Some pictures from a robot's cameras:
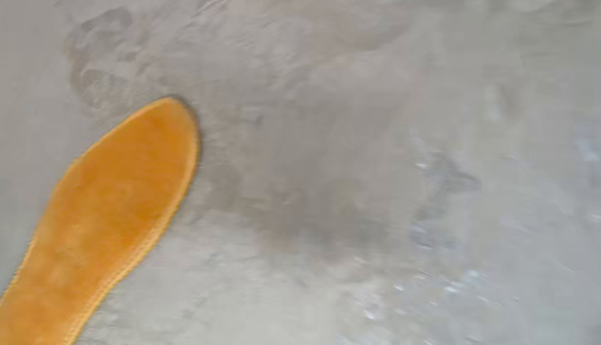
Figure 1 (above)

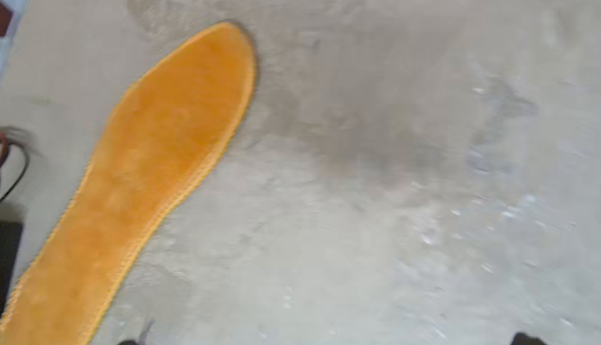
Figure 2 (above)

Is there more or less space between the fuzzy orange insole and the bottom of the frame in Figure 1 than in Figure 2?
less

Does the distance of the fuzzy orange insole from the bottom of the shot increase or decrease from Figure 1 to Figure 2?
increase

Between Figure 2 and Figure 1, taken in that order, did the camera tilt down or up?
up

